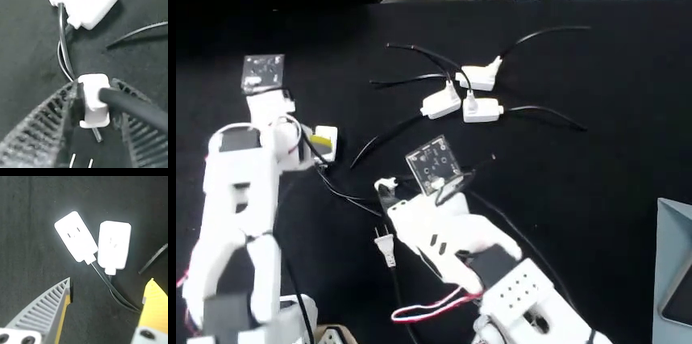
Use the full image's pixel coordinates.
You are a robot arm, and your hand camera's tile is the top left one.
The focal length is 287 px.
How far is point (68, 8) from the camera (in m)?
0.25
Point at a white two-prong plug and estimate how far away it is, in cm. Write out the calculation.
Location: (93, 106)
Endpoints: (93, 73), (96, 127)
Size in pixels = √((96 − 93)² + (127 − 73)²) = 54 px
Actual size ≈ 2.5 cm
Distance from the camera = focal length × actual size / size in pixels = 287 × 2.5 / 54 = 13.3 cm
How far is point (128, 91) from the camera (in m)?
0.13
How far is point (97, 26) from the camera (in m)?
0.26
